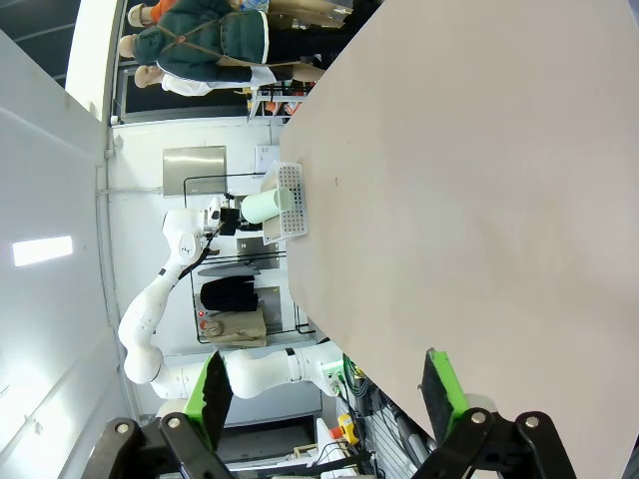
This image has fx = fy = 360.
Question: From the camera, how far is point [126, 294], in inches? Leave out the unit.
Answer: 148.0

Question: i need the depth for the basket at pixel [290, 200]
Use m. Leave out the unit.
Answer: 0.953

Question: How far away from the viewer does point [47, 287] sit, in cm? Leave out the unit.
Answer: 215.8

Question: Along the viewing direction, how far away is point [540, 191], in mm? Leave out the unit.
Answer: 245

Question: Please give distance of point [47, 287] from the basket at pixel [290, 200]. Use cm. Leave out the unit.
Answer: 234.4

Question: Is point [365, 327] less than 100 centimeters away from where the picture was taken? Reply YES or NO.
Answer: YES

